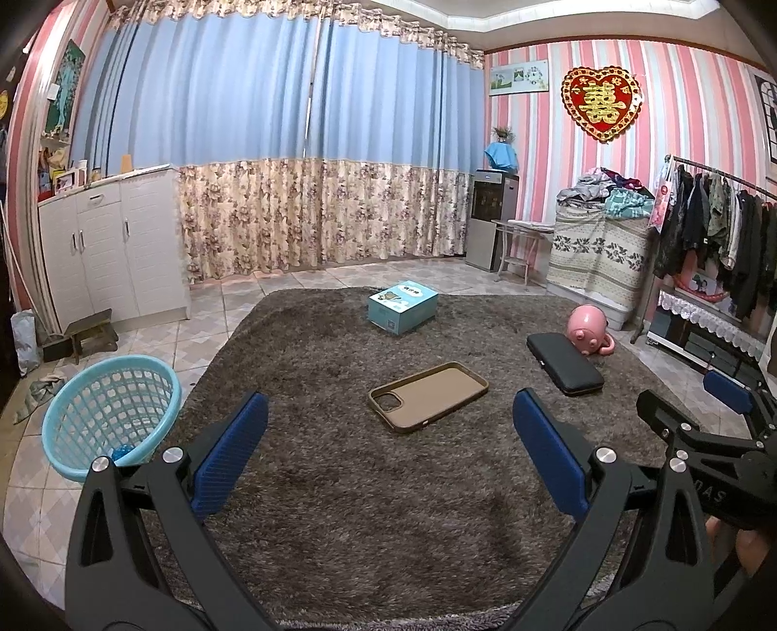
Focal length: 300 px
Let me know the length of the teal box.
[A] 210 millimeters
[B] 75 millimeters
[C] 125 millimeters
[D] 45 millimeters
Answer: C
I'm about to grab the teal box. How wide is it?
[A] 54 millimeters
[B] 130 millimeters
[C] 203 millimeters
[D] 84 millimeters
Answer: D
How far is the brown rug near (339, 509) from me, looking through this camera?
[A] 98 millimeters
[B] 206 millimeters
Answer: B
The brown phone case — depth?
[A] 356 millimeters
[B] 722 millimeters
[C] 507 millimeters
Answer: A
